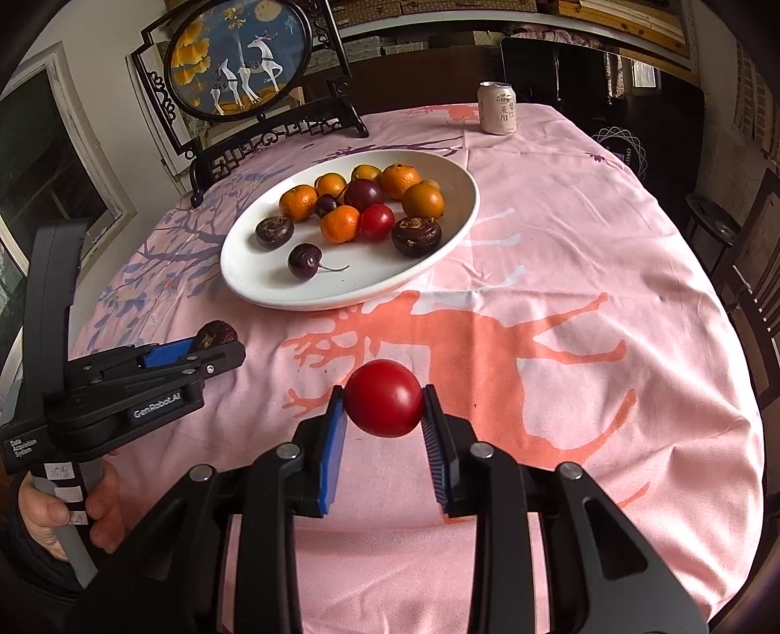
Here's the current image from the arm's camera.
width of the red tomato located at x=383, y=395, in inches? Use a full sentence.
In reality, the red tomato located at x=383, y=395 is 1.2 in wide.
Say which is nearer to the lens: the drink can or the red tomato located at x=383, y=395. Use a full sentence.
Of the red tomato located at x=383, y=395 and the drink can, the one nearer the lens is the red tomato.
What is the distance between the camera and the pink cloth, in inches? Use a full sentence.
The camera depth at the pink cloth is 6.8 in.
